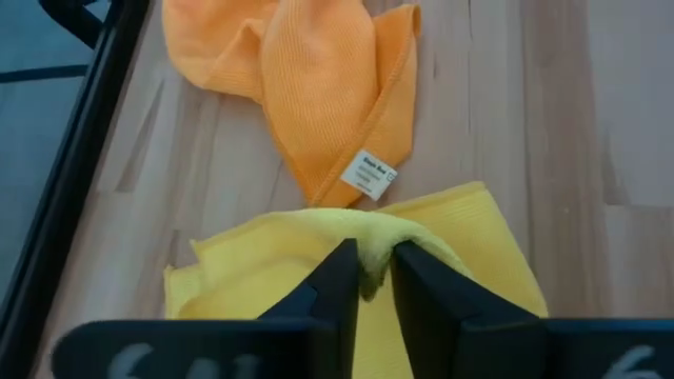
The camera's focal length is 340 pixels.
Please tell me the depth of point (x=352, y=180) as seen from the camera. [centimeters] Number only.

19.0

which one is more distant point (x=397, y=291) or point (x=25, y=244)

point (x=25, y=244)

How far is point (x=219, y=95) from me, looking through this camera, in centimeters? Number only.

26.6

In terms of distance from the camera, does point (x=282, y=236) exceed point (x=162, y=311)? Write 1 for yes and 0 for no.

0

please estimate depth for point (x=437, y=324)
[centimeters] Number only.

6.7

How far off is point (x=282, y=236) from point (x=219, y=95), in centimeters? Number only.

13.9

